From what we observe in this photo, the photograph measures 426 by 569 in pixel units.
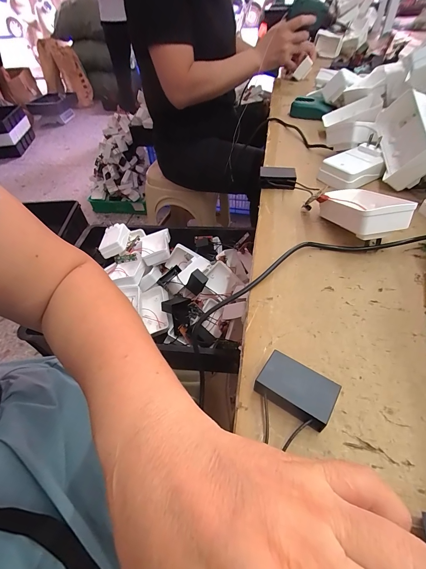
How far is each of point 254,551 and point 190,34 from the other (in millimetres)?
838

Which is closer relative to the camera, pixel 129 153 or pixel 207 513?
pixel 207 513

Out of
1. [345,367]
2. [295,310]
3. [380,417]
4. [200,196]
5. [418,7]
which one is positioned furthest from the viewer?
[418,7]

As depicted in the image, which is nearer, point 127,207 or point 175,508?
point 175,508

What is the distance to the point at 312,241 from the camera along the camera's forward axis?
0.29 meters

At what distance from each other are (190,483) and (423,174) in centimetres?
40.7

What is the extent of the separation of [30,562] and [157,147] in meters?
0.97

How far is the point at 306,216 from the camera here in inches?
13.39

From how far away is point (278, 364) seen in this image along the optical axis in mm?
192

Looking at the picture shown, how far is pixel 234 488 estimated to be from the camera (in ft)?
0.34

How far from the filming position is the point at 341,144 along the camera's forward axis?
41.3 centimetres

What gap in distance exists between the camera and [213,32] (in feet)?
2.20

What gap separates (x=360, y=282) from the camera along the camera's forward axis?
261mm

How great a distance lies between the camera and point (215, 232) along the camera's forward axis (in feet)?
2.25

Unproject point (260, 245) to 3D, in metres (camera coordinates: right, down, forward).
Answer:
(0.053, -0.043, 0.306)

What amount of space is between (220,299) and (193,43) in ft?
1.98

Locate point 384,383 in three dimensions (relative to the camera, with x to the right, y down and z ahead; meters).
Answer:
(0.123, 0.071, 0.197)

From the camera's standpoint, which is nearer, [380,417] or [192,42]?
[380,417]

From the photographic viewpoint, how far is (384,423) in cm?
18.0

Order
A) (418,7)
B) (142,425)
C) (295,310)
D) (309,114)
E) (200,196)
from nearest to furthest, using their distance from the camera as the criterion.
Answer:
(142,425)
(295,310)
(309,114)
(200,196)
(418,7)

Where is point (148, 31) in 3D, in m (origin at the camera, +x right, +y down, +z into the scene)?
(-0.153, -0.603, 0.657)

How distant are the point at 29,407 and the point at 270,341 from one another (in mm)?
263

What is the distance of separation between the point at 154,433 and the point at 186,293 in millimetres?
428
